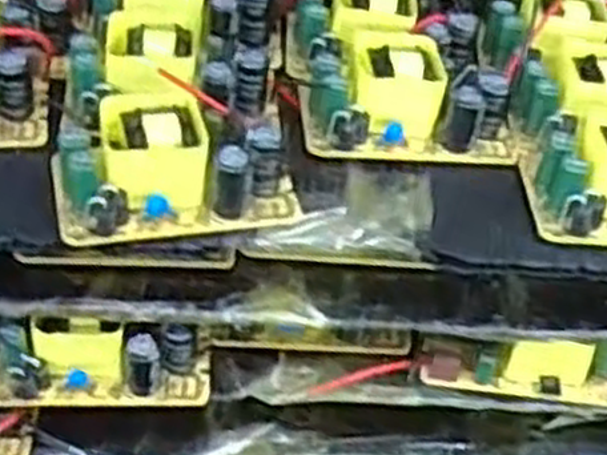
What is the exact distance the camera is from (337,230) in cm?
28.4

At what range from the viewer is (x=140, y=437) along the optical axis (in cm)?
33.1

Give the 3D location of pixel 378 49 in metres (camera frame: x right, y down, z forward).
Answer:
(0.023, -0.053, 0.314)

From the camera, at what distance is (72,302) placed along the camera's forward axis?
0.973 ft

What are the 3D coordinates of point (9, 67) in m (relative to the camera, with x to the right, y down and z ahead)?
(-0.083, -0.045, 0.294)

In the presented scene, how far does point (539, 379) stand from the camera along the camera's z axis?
1.055 feet

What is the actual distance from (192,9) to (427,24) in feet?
0.243

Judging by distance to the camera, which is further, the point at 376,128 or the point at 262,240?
the point at 376,128

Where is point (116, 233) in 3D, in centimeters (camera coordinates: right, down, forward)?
(-4.9, 0.2, 27.2)

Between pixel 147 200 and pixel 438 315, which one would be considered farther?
pixel 438 315

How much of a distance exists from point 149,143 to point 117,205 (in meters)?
0.018

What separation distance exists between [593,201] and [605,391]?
2.83 inches

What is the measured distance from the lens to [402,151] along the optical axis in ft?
1.017

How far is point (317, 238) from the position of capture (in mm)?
282

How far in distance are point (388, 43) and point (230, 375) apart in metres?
0.112

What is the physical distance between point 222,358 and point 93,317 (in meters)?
0.043

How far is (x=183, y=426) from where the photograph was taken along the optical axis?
1.103ft

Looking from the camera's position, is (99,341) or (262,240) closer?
(262,240)

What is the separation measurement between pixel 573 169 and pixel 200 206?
101 mm

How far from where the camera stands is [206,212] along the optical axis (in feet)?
0.916

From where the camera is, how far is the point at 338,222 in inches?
11.28
